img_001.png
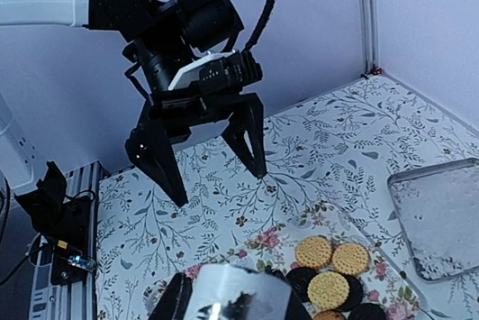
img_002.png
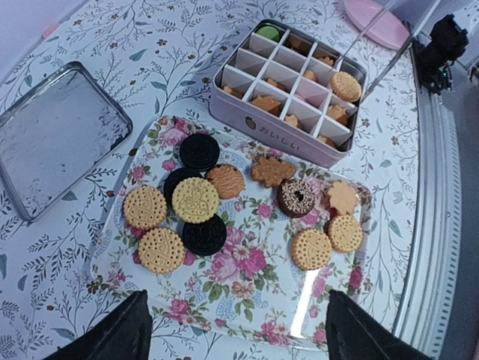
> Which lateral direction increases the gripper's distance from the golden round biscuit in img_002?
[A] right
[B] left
A
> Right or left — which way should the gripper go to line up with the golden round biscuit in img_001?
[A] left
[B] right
B
